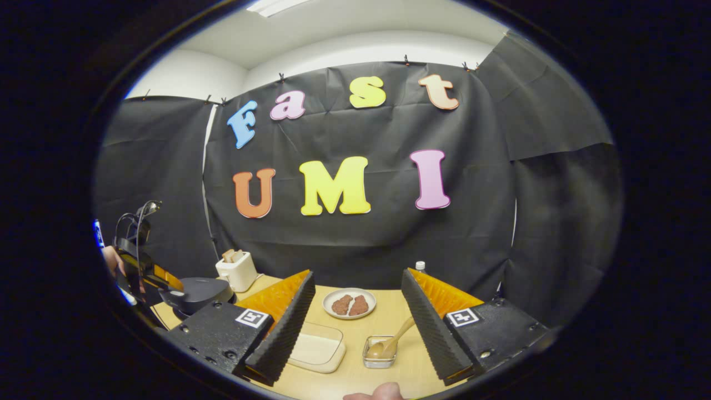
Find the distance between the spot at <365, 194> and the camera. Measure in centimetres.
83.6 cm
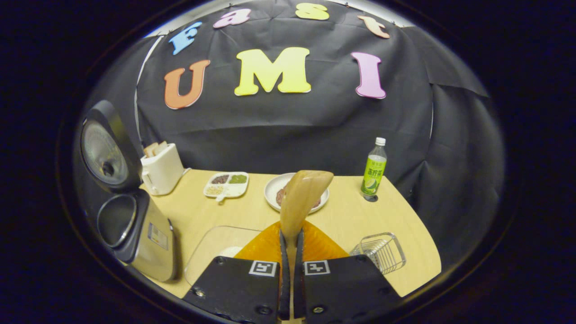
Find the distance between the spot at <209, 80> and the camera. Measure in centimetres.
50.6 cm
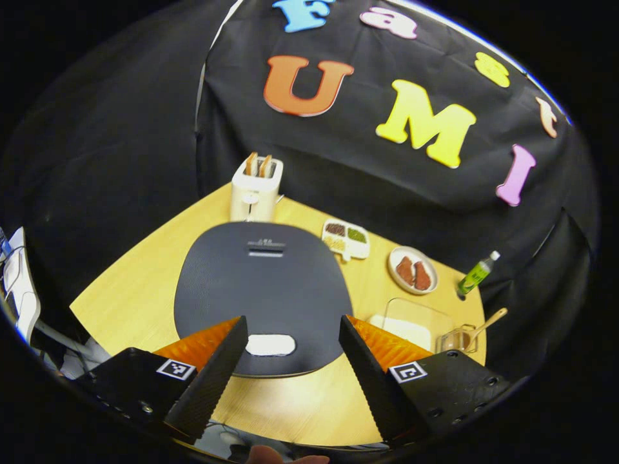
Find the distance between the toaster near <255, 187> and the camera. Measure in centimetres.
48.5 cm
